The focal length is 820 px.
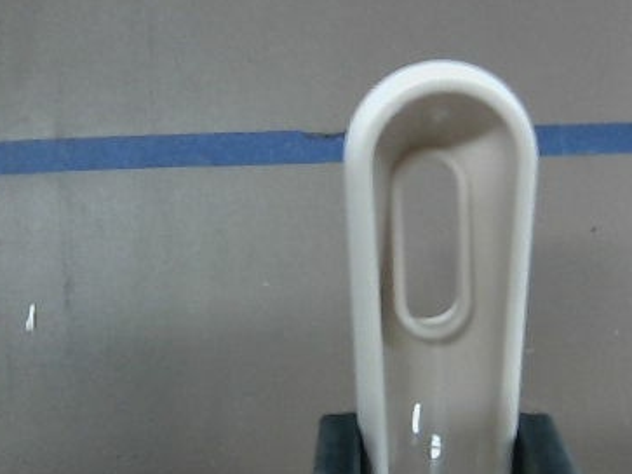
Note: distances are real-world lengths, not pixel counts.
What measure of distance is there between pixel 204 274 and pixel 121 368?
37 millimetres

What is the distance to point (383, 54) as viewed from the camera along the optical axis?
252 mm

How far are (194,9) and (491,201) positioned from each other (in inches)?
5.60

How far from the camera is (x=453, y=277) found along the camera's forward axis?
243 mm

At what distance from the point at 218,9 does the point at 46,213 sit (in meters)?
0.080

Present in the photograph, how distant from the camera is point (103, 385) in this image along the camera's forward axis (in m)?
0.243

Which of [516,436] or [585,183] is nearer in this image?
[516,436]

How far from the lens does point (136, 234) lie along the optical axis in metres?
0.247

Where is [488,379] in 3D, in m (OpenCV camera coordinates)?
(0.034, 0.028, 0.157)

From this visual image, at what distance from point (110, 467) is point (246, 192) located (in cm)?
9.0

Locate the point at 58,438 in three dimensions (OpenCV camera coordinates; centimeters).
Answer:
(-7.4, 5.8, 24.1)

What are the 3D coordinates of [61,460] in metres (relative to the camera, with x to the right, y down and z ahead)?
(-0.073, 0.065, 0.241)

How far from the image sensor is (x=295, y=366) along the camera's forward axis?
243mm

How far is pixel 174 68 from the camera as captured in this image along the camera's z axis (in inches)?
9.92

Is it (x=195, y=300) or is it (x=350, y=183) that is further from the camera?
(x=195, y=300)

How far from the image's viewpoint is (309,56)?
0.252 m

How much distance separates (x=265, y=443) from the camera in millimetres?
240

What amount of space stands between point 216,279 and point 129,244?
0.028 meters

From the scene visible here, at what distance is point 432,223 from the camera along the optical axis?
24.4 cm

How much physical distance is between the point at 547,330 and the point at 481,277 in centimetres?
10.1

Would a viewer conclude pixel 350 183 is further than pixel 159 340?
No
